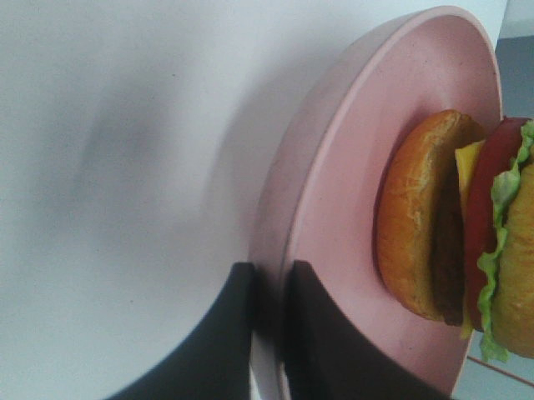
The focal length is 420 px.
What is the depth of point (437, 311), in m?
0.182
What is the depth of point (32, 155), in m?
0.148
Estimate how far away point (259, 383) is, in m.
0.113
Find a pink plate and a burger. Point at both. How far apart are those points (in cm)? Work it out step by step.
Pink plate: pixel (427, 62), depth ≈ 17.9 cm
Burger: pixel (455, 237), depth ≈ 17.7 cm
Offset in the image plane ≈ 7.6 cm
Depth offset = 17.9 − 17.7 = 0.2 cm
Straight-line distance = √(offset in the image plane² + depth offset²) = √(7.6² + 0.2²) = 7.6 cm
